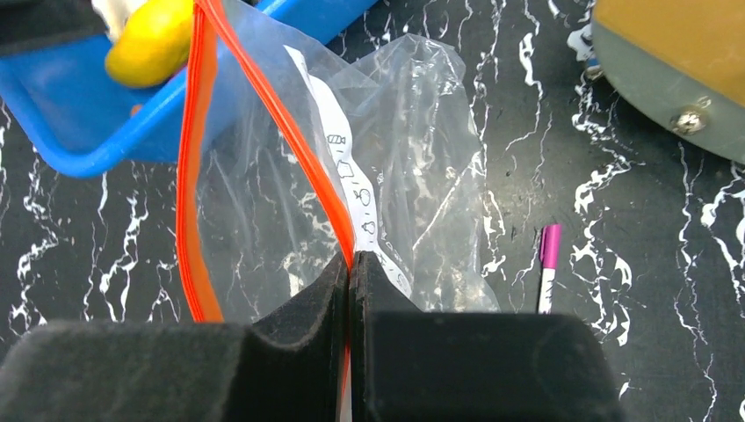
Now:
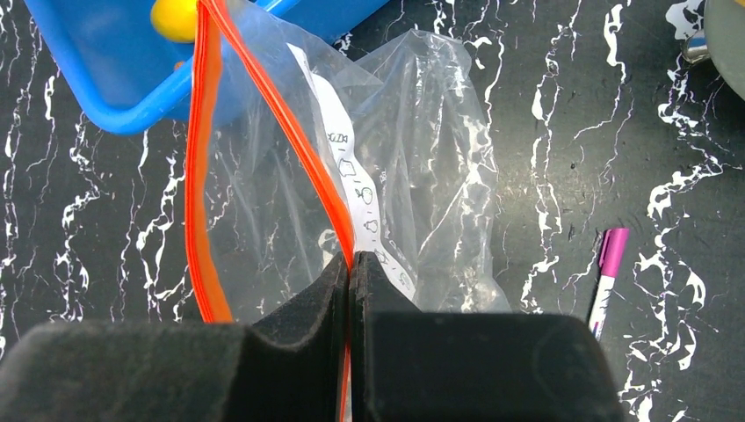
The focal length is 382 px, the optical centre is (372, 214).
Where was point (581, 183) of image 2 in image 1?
[516, 188]
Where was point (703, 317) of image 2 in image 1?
[632, 296]
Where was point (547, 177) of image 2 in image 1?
[487, 185]
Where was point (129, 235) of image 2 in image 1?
[92, 278]
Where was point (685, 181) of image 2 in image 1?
[602, 179]
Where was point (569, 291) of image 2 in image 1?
[518, 286]
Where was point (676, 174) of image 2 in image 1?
[594, 173]
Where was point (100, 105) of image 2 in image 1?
[58, 149]
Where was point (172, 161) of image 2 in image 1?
[133, 201]
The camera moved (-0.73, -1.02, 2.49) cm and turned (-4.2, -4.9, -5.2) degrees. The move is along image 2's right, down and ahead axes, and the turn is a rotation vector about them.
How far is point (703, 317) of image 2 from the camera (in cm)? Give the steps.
Same point in image 1: (632, 296)
Lens distortion: small
With the camera's turn undone = (632, 296) rotated by (4.2, 4.9, 5.2) degrees = (670, 297)
Parallax in x = 670 - 703 = -33 px
Pixels from centre = 670 - 372 = 298 px
Depth = (focal length · move right - pixels from centre · move ahead) / parallax = (382 · (-0.73) - 298 · 2.49) / (-33) = (-278.86 - 742.02) / (-33) = -1020.88 / (-33) = 30.9 cm
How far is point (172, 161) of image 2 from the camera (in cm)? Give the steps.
Same point in image 1: (133, 201)
Lens distortion: small
With the camera's turn undone = (133, 201) rotated by (4.2, 4.9, 5.2) degrees = (178, 155)
Parallax in x = 178 - 172 = 6 px, too small to triangulate
Estimated depth ≈ 41.1 cm
